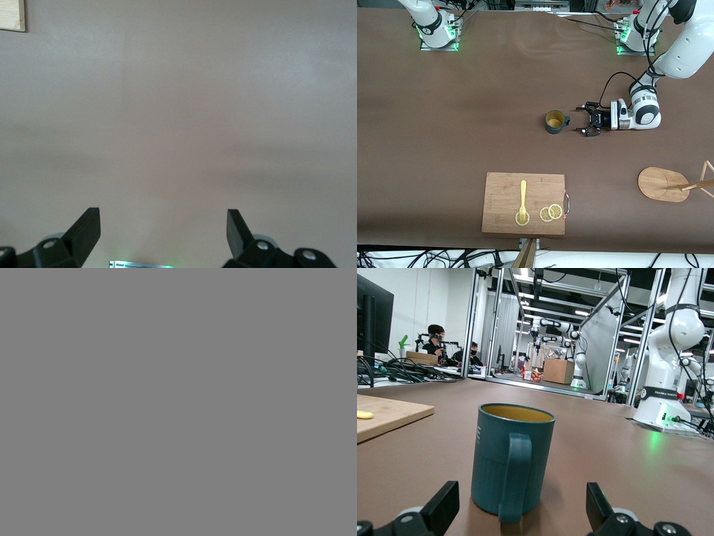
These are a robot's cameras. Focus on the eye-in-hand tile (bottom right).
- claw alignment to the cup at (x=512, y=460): 0.9 cm left and 1.8 cm up
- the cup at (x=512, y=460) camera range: 16.7 cm
